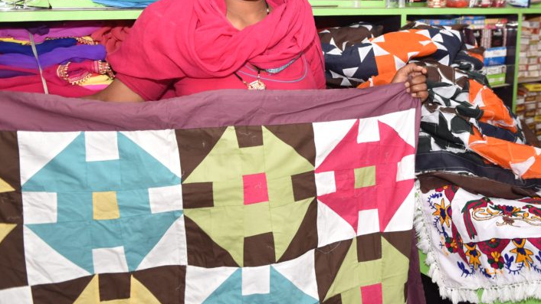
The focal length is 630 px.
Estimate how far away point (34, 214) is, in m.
1.055
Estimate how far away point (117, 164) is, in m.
1.083
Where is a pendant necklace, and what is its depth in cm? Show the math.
Location: (258, 76)
Endpoints: (252, 90), (267, 3)
Apparent size = sqrt((267 - 252)^2 + (90 - 3)^2) = 88 px
Real size ≈ 18.4 cm
Depth = focal length * real size / apparent size = 630 * 18.4 / 88 = 131.7 cm
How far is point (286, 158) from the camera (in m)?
1.152
